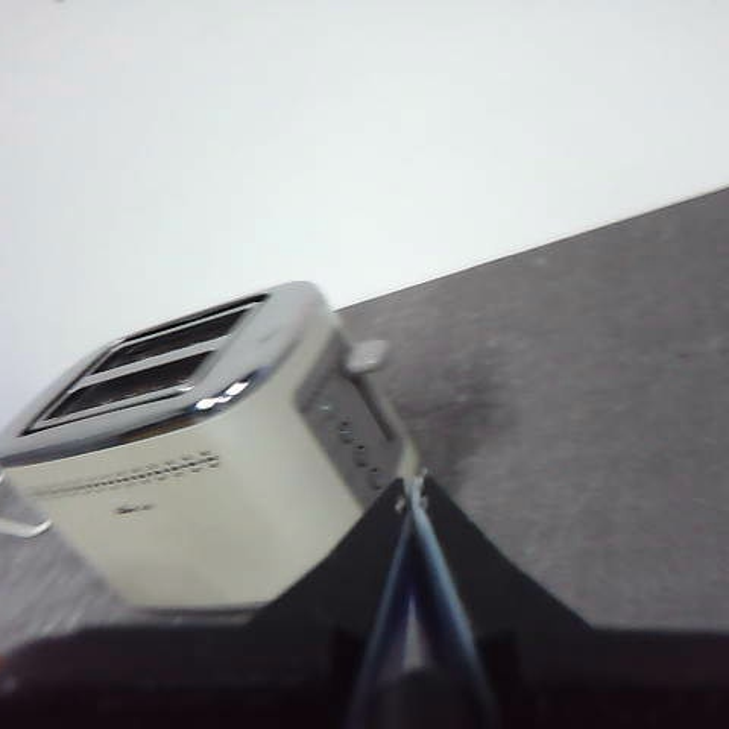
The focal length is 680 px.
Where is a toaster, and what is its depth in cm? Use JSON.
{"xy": [204, 456], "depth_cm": 39.1}
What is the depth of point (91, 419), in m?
0.42
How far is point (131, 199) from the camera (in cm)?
89.0
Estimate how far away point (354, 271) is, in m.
0.89
